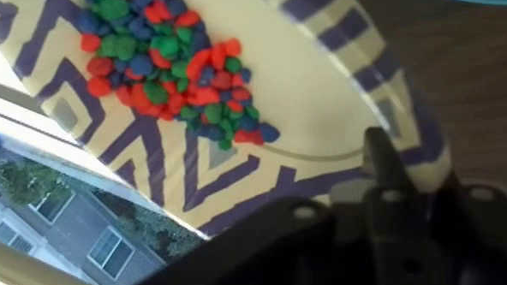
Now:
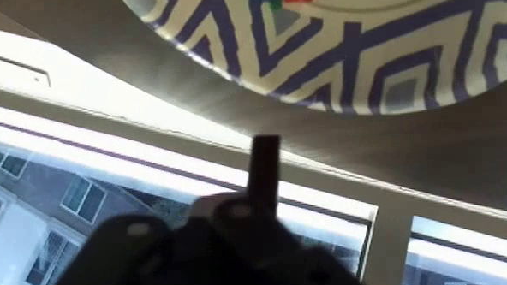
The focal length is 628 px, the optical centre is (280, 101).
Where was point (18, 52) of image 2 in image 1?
hidden
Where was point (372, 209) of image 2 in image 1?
hidden
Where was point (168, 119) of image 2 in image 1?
hidden
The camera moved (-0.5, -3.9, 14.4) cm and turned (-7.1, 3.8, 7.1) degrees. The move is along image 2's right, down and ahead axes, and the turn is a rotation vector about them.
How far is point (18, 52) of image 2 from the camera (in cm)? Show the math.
Same point in image 1: hidden, so can't triangulate
Depth by eye ≈ 75.3 cm
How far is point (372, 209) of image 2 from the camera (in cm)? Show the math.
Same point in image 1: hidden, so can't triangulate
Depth by eye ≈ 70.3 cm
